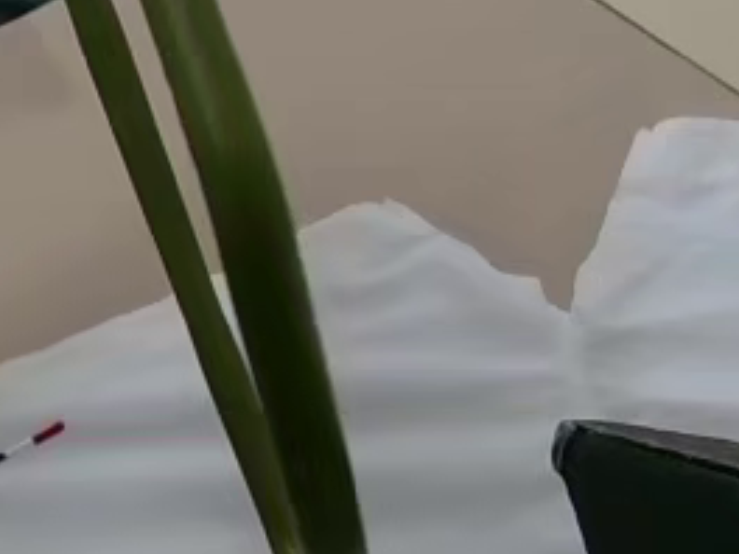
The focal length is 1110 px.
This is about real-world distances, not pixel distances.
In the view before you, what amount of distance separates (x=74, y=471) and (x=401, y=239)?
0.141 meters

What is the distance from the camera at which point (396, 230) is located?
40.4cm

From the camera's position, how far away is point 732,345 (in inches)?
13.01

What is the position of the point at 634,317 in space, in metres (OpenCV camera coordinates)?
(0.077, 0.013, 0.347)

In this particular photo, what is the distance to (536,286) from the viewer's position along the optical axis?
0.369 meters

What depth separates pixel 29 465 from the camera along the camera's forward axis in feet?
1.137

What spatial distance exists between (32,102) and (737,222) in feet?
1.116

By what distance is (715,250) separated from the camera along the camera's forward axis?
0.364 metres

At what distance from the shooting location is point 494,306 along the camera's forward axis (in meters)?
0.364

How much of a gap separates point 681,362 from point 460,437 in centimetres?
6.4

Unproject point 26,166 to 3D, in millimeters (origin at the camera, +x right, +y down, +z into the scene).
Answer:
(-159, -52, 504)

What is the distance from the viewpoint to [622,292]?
357mm

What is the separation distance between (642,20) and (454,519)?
0.267m

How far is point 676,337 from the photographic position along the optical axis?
33.7 cm

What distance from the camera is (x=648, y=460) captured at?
93mm

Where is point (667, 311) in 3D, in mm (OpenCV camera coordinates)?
(86, 11, 346)
